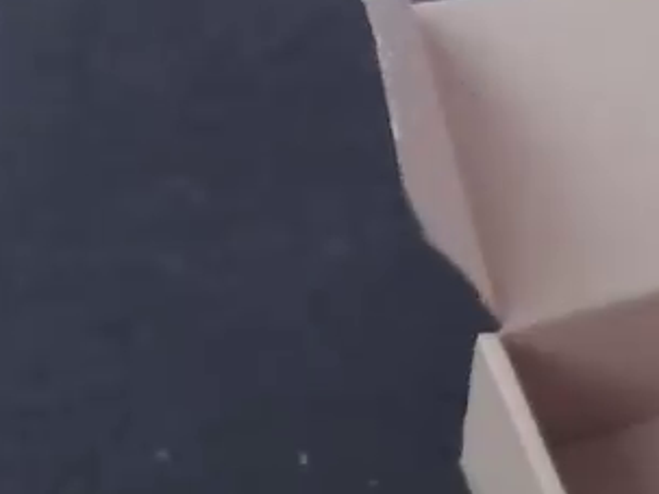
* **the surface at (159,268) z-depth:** 50.3 cm
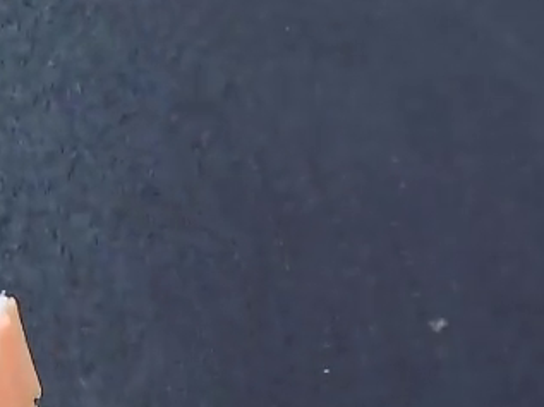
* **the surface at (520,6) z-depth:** 30.7 cm
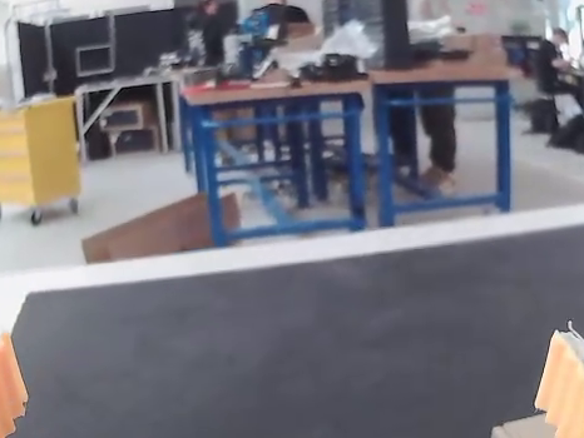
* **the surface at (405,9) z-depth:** 295.6 cm
